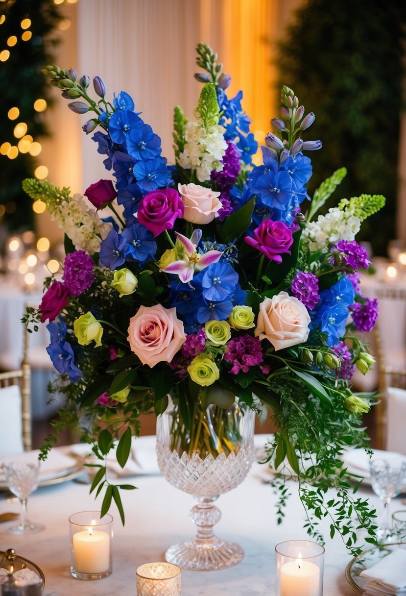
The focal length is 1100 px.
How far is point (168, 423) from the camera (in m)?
1.572
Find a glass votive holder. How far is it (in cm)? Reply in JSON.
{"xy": [90, 545], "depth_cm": 149.5}
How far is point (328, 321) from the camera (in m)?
1.485
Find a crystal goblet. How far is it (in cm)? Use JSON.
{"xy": [386, 487], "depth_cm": 167.4}
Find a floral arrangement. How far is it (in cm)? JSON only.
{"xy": [212, 290], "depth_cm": 140.9}
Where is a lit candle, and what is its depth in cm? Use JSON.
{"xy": [91, 551], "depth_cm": 149.7}
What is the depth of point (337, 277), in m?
1.517
